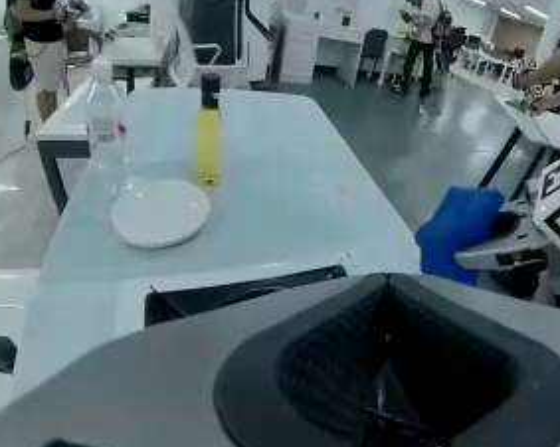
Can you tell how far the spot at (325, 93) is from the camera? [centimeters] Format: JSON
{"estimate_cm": 311.4}
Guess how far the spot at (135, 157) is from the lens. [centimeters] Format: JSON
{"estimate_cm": 63.1}
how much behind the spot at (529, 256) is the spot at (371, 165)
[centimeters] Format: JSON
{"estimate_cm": 191.0}
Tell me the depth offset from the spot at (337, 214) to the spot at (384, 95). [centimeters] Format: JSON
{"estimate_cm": 277.2}
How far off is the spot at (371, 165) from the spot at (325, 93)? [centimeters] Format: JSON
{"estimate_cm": 140.2}
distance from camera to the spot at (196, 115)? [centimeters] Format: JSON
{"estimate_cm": 79.5}
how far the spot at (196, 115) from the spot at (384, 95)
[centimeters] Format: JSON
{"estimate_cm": 322.1}
